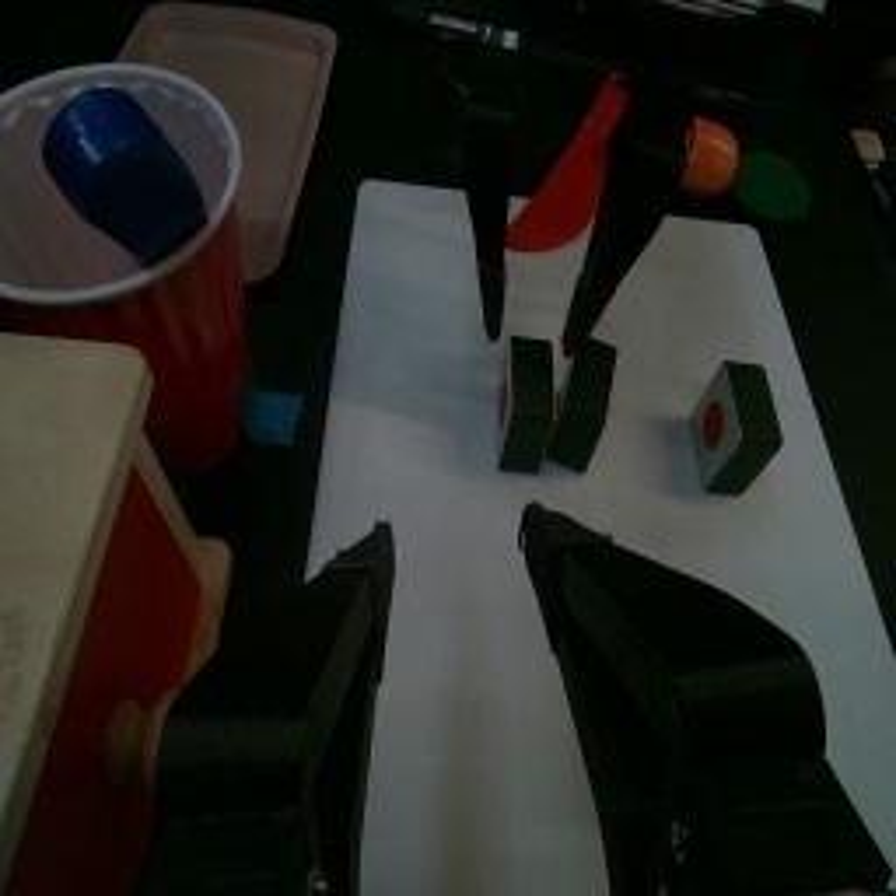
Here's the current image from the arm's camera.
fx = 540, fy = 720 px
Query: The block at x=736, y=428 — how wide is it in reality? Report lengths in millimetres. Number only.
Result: 35
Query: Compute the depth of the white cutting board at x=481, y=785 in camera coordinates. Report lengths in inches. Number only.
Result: 8.0
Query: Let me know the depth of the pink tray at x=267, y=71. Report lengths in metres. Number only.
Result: 0.376
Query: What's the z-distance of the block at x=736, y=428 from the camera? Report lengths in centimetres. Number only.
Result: 23.8
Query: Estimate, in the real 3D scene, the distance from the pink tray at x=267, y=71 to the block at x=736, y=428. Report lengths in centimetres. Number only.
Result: 34.9
